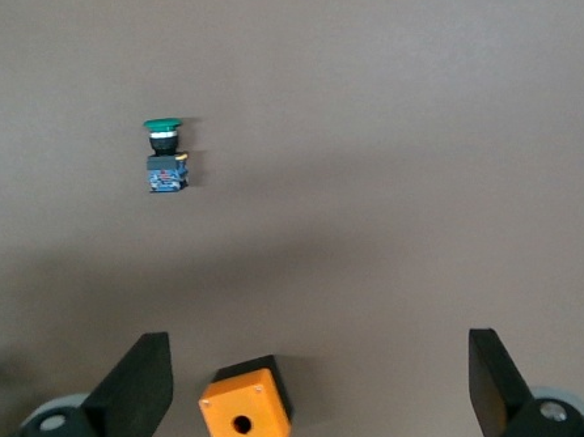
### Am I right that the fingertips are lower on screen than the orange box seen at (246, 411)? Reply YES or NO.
NO.

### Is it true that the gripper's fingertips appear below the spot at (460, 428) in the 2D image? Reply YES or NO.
NO.

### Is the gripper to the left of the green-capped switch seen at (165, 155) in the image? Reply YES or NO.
NO.

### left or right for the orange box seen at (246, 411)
Left.

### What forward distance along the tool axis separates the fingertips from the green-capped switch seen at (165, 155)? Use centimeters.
38.9 centimeters in the pointing direction.

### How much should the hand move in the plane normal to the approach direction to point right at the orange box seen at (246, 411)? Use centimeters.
Move the gripper 9.9 centimeters left and 25.2 centimeters down.

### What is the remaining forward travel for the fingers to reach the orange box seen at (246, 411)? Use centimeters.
Around 34.1 centimeters forward.

